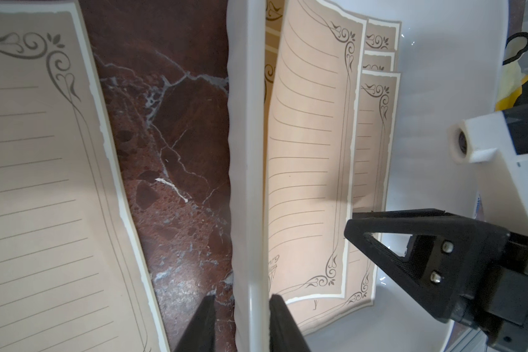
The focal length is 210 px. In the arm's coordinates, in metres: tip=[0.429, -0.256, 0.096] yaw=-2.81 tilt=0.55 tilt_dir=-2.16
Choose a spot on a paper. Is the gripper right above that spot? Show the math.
Paper: at (50, 302)
Spot straight below the gripper: (198, 241)
Gap right in the image ≈ -0.093 m
Gap up in the image ≈ -0.021 m
Image right, in the arm's axes = (cos(yaw), sin(yaw)) = (cos(-2.81), sin(-2.81)) = (-0.946, -0.326)
Image up, in the arm's axes = (-sin(yaw), cos(yaw)) = (0.326, -0.946)
Move = gap right × image right + gap up × image up = -0.093 × (-0.946, -0.326) + (-0.021) × (0.326, -0.946) = (0.081, 0.050) m
Goal = tip + move = (0.429, -0.256) + (0.081, 0.050) = (0.510, -0.206) m
Length of the move = √(0.081² + 0.050²) = 0.095 m
Lined up (within 0.02 m)? 0.095 ≥ 0.02, so no
